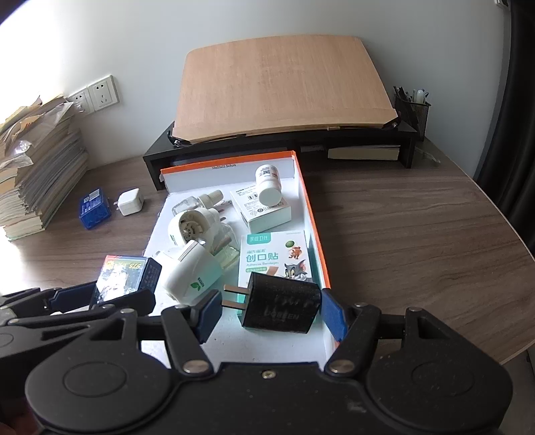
Query: Trimming the picture strip by strip from its top, does the white bottle at (268, 180) survive longer than the black plug charger at (277, 304)?
Result: No.
Query: If a robot cleared objects in order of distance from the camera, farthest first, would the white bottle at (268, 180) be cleared before the black plug charger at (277, 304)?
Result: Yes.
